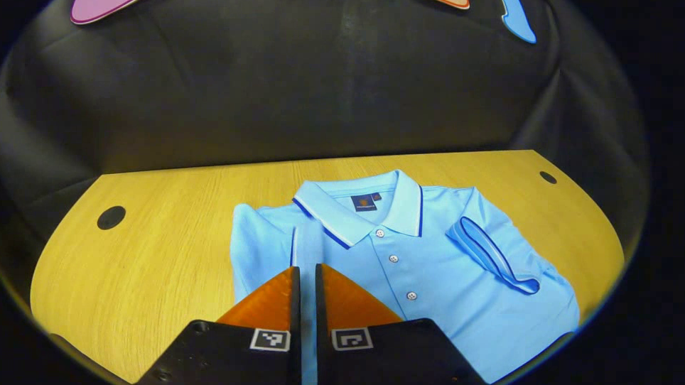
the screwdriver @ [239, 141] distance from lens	Not in frame.
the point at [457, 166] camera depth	38.0 cm.
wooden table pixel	[160, 250]
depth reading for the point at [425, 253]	21.6 cm.
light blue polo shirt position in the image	[423, 271]
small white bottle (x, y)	Small white bottle not found.
